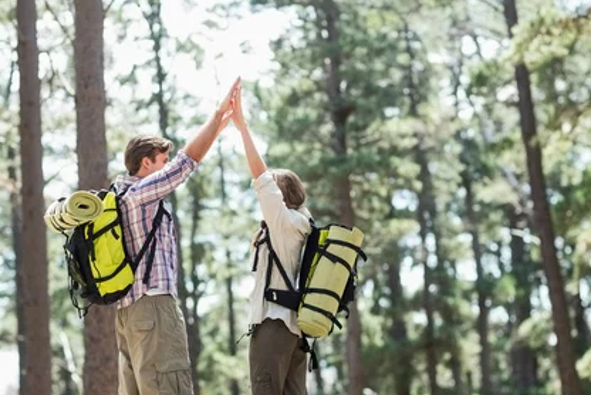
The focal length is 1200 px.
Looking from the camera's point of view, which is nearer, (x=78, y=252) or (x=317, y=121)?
(x=78, y=252)

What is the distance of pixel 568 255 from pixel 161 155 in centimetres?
2426

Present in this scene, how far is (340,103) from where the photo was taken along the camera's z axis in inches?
962

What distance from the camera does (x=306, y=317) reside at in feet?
21.0

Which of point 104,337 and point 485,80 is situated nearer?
point 104,337

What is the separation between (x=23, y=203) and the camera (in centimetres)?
1540

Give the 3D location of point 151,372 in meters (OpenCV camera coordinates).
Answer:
(-0.77, 0.94, 6.39)

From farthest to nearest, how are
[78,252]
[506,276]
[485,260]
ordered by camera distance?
[485,260], [506,276], [78,252]

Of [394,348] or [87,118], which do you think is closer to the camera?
[87,118]

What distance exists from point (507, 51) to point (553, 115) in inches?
49.6

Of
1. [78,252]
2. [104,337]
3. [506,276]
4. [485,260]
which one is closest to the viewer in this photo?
[78,252]

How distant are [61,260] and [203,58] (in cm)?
792

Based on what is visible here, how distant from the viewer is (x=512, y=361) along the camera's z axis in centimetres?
3646

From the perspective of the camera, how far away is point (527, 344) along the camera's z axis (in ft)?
96.6

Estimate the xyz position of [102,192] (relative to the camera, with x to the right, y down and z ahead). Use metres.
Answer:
(-1.04, -0.03, 6.46)

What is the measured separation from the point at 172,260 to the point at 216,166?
2565cm

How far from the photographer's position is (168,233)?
6.55 m

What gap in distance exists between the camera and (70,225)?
624 centimetres

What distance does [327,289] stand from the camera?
6457 mm

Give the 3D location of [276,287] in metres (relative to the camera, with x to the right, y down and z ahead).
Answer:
(-0.10, 0.49, 6.54)

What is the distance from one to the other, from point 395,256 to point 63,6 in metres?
9.18

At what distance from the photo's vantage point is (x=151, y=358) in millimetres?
6394

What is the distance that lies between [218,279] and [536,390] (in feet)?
30.5
